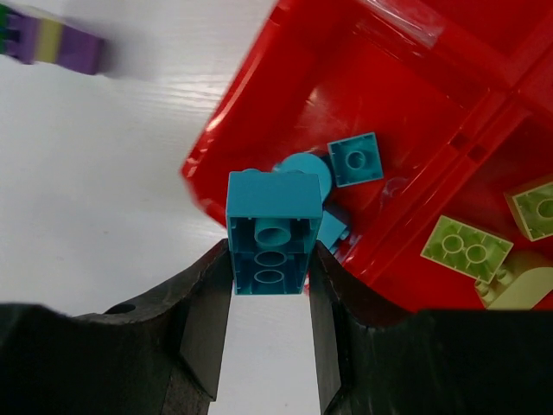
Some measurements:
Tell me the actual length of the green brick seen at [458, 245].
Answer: I'd guess 46 millimetres.
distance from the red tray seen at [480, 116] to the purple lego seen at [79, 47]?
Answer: The distance is about 286 millimetres.
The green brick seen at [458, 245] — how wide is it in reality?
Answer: I'd estimate 30 millimetres.
